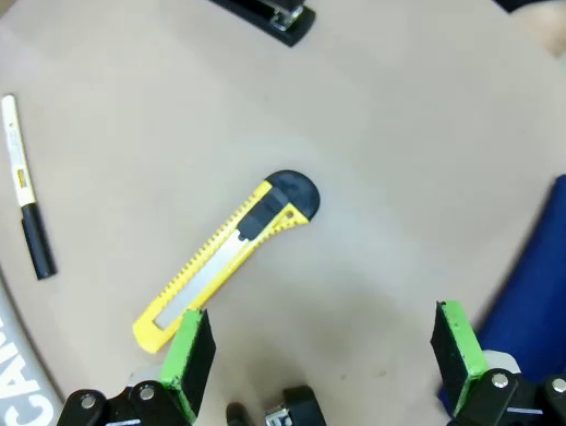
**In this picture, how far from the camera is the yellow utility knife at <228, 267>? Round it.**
24 centimeters

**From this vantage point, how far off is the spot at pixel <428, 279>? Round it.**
25 centimeters

